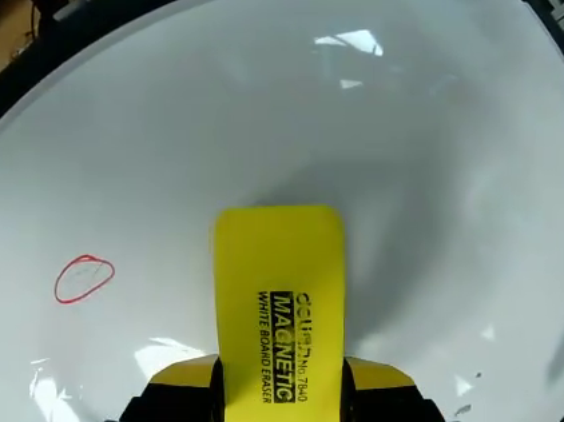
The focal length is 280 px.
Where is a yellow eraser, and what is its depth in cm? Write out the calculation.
Position in the image: (279, 271)
Edge pixels: (218, 332), (344, 332)
Size in pixels = 344 - 218 = 126 px
Actual size ~ 4.4 cm
Depth = focal length * actual size / size in pixels = 280 * 4.4 / 126 = 9.8 cm
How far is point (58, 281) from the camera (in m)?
0.13
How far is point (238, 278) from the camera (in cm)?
9.5
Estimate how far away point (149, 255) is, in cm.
13.1
